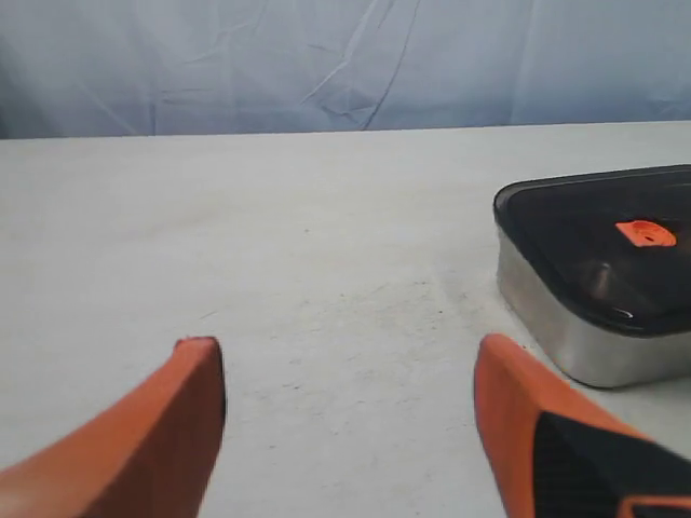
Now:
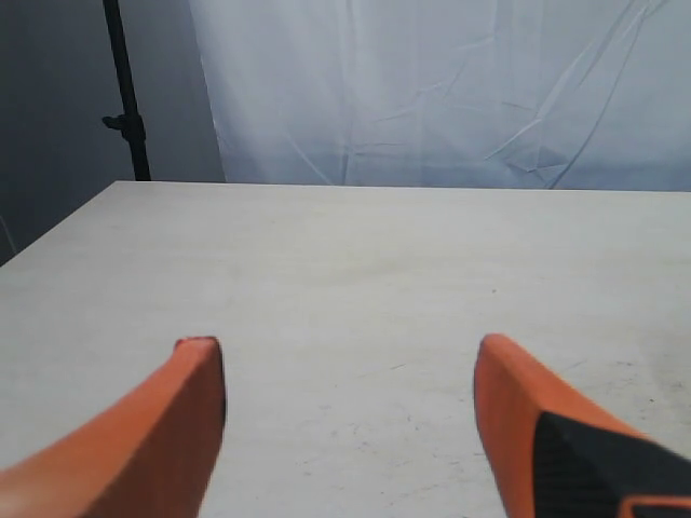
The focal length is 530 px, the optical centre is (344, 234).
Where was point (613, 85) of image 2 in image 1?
[409, 28]
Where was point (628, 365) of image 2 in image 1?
[422, 283]
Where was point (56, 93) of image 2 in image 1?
out of view
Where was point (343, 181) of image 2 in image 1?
[153, 131]
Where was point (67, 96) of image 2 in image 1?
out of view
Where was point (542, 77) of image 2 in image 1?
[344, 18]
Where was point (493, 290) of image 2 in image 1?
[306, 230]
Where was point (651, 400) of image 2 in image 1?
[440, 311]
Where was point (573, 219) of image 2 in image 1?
[380, 157]
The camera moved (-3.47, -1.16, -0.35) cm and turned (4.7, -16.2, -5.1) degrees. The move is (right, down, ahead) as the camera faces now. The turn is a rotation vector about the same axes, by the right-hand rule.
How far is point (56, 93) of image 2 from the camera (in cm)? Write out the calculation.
In image 1: out of view, so can't triangulate
Estimated depth ≈ 95.8 cm
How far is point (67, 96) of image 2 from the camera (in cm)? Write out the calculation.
In image 1: out of view, so can't triangulate
Estimated depth ≈ 95.5 cm
